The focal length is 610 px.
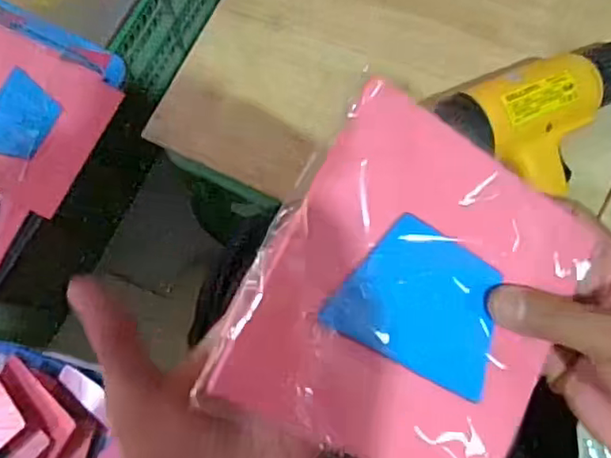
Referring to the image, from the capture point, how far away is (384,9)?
0.64 metres

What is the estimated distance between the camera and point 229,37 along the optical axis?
62.5 cm

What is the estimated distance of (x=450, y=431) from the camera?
27.1 centimetres

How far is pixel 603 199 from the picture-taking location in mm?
591

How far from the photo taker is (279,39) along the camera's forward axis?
63.4 cm

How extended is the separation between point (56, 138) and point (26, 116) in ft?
0.11

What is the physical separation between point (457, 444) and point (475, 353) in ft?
0.13

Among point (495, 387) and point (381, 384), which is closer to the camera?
point (381, 384)

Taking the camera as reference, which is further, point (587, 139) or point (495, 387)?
point (587, 139)

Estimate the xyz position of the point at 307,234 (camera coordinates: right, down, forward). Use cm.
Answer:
(0.1, 0.2, 23.4)

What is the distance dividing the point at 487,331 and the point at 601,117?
1.425 ft

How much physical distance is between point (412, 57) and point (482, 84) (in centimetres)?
11.3

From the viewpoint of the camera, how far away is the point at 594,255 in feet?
0.96

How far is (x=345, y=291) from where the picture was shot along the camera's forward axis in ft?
0.80

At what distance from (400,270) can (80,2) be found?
536 mm

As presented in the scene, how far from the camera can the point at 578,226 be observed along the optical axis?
28.9cm

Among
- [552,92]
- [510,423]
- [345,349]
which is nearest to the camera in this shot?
[345,349]

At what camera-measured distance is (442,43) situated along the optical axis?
63.2cm

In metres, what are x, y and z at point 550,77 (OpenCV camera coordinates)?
(0.220, -0.136, 0.542)

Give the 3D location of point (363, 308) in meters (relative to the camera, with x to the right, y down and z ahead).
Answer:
(0.023, 0.032, 0.246)

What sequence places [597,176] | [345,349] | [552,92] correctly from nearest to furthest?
1. [345,349]
2. [552,92]
3. [597,176]

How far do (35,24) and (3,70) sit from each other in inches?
2.63

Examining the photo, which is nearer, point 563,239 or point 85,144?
point 563,239
